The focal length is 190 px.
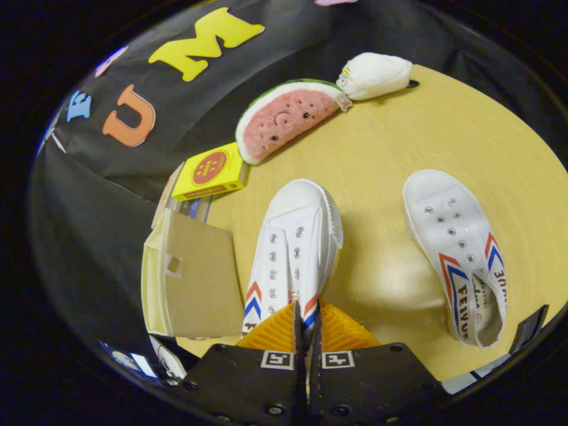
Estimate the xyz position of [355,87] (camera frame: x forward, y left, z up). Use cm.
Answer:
(31.0, -14.3, 32.2)

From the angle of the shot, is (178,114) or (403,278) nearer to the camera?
(403,278)

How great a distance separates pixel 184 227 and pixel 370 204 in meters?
0.34

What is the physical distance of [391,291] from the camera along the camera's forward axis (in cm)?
18.2

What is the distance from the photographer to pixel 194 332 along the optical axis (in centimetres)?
21.0

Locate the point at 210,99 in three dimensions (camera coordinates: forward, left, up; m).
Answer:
(0.556, 0.300, 0.489)

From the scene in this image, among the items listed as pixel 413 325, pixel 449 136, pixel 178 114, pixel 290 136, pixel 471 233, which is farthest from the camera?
pixel 178 114

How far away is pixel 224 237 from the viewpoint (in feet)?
1.37

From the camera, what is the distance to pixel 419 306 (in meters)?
0.15

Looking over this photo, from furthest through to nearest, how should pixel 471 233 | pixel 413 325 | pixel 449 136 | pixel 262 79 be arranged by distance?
pixel 262 79 → pixel 449 136 → pixel 413 325 → pixel 471 233

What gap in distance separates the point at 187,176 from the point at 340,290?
1.927 feet

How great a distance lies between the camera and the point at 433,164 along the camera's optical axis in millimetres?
208

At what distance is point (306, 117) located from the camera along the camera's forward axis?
14.86 inches

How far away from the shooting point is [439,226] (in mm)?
146

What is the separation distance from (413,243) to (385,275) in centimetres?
5.8

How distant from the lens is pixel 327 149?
1.201 feet

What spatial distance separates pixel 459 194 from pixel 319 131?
35.5 centimetres

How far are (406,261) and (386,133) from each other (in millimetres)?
265

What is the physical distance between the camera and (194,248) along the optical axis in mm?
331

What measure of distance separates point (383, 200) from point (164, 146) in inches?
36.43

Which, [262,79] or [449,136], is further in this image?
[262,79]

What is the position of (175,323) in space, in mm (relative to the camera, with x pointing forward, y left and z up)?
(197, 171, -180)

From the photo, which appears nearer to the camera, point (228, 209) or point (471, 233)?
point (471, 233)
